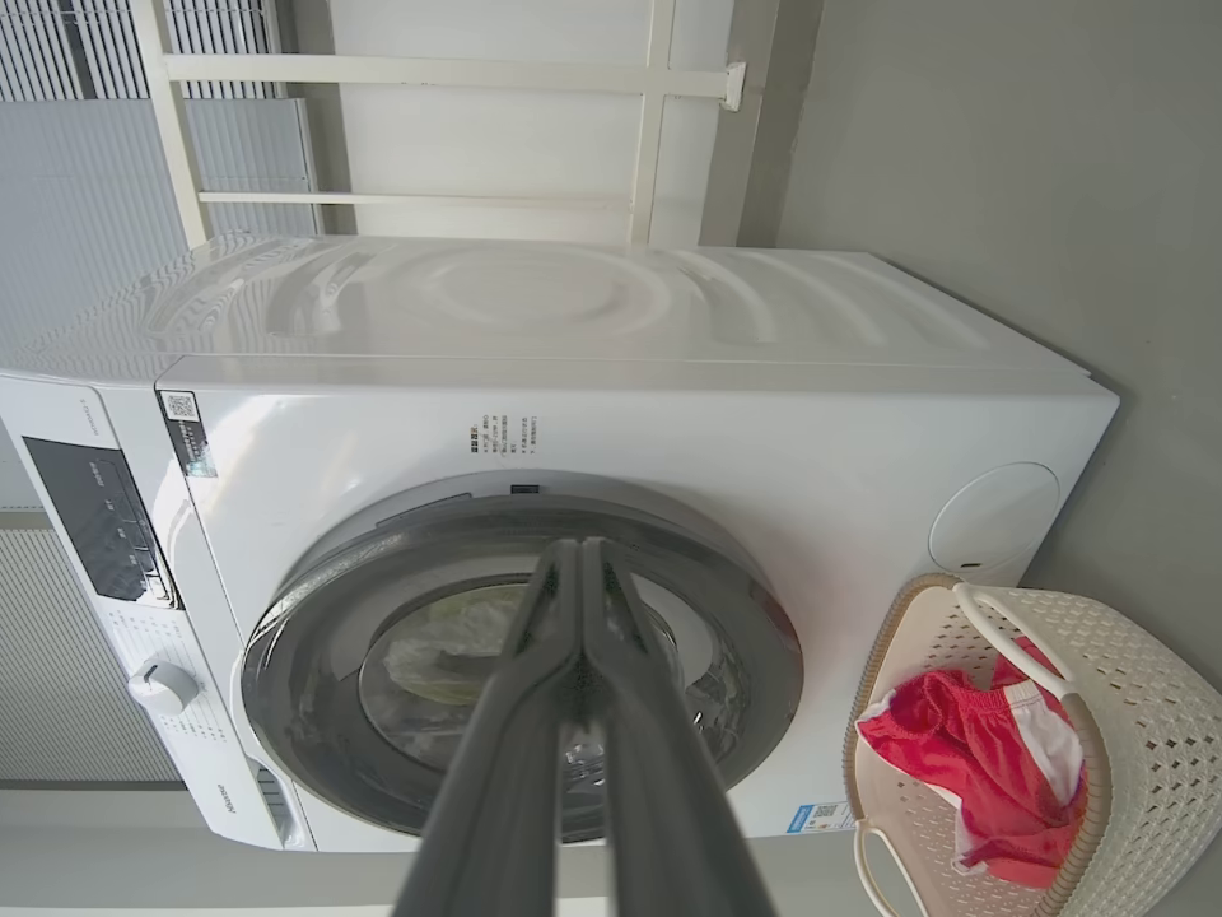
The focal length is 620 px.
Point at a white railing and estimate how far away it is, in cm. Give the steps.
Pixel: (649, 80)
Edge pixels: (158, 123), (662, 123)
Size in the image = 662 - 158 = 504 px
True size: about 86.5 cm
Distance = focal length * true size / size in the image = 620 * 86.5 / 504 = 106.4 cm
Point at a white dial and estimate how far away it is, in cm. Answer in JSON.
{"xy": [163, 689], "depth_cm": 58.6}
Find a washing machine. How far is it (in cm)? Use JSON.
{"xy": [339, 415], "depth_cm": 42.8}
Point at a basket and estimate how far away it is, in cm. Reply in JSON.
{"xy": [1153, 721], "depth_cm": 36.4}
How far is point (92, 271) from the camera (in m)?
1.231
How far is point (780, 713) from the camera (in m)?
0.565
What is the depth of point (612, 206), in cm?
125.8
